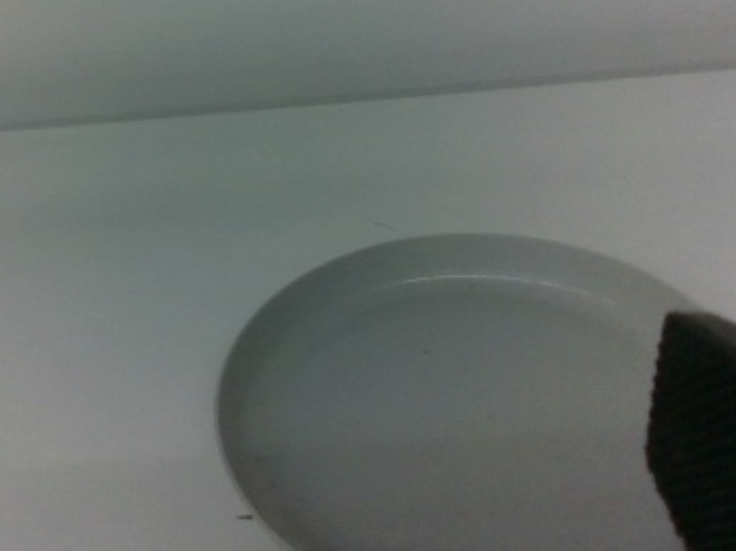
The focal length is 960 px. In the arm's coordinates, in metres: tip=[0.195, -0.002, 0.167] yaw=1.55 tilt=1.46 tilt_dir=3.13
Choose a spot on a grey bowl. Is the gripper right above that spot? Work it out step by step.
Grey bowl: pixel (463, 361)
Where the gripper would land: below the picture
Gap right in the picture ≈ 0.066 m
Gap up in the picture ≈ 0.214 m
Picture right, in the arm's axes = (cos(yaw), sin(yaw)) = (cos(1.55), sin(1.55)) = (0.021, 1.000)
Picture up, in the arm's axes = (-sin(yaw), cos(yaw)) = (-1.000, 0.021)
Move = gap right * picture right + gap up * picture up = 0.066 * (0.021, 1.000) + 0.214 * (-1.000, 0.021) = (-0.213, 0.070) m
Goal = tip + move = (0.195, -0.002) + (-0.213, 0.070) = (-0.018, 0.068) m
Distance to move = sqrt((-0.213)^2 + 0.070^2) = 0.224 m
Lined up (within 0.02 m)? 0.224 >= 0.02, so no
